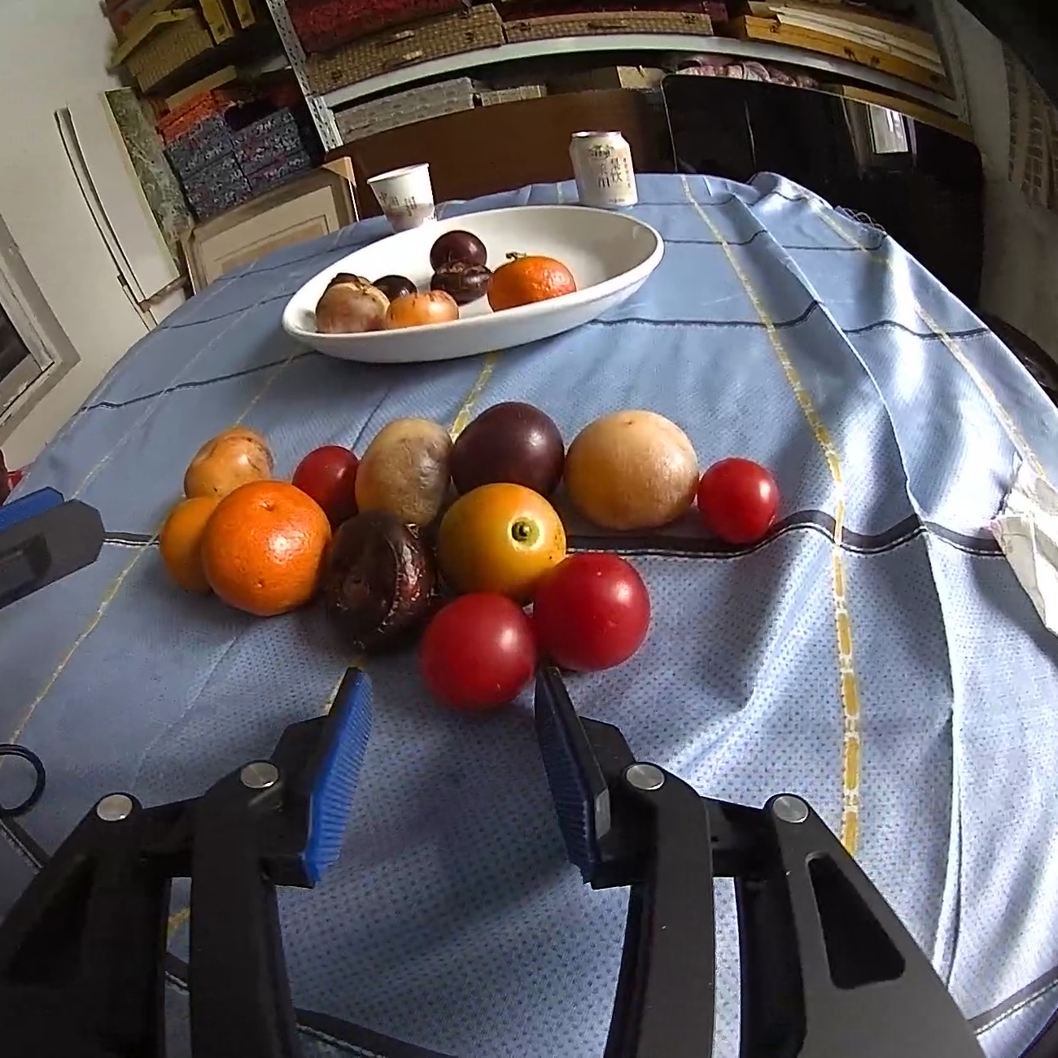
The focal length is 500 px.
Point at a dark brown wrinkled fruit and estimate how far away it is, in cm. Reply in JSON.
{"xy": [377, 585], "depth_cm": 14.3}
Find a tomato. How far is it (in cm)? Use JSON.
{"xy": [594, 604], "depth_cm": 11.8}
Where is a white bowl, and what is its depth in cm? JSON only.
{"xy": [612, 251], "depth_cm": 29.6}
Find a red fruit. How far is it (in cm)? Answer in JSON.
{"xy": [327, 472], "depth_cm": 18.6}
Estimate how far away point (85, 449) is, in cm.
36.6
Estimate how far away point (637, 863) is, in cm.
6.0
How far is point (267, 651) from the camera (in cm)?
16.5
